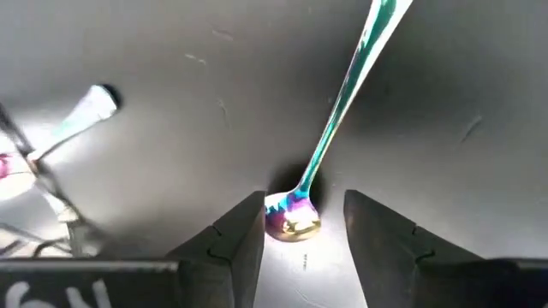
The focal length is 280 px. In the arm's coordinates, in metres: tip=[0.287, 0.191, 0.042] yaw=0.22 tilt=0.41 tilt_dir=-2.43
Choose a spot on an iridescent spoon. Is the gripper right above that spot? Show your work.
Iridescent spoon: pixel (337, 111)
Where the gripper would land: (325, 155)
Offset right in the image ≈ 0.003 m
Offset up in the image ≈ 0.023 m
Image right, in the arm's axes = (cos(yaw), sin(yaw)) = (cos(0.22), sin(0.22)) = (0.976, 0.218)
Image up, in the arm's axes = (-sin(yaw), cos(yaw)) = (-0.218, 0.976)
Move = offset right × image right + offset up × image up = 0.003 × (0.976, 0.218) + 0.023 × (-0.218, 0.976) = (-0.002, 0.023) m
Target = tip + move = (0.287, 0.191) + (-0.002, 0.023) = (0.285, 0.214) m
Distance to move = √((-0.002)² + 0.023²) = 0.023 m
Lined up (within 0.02 m)? 0.023 ≥ 0.02, so no
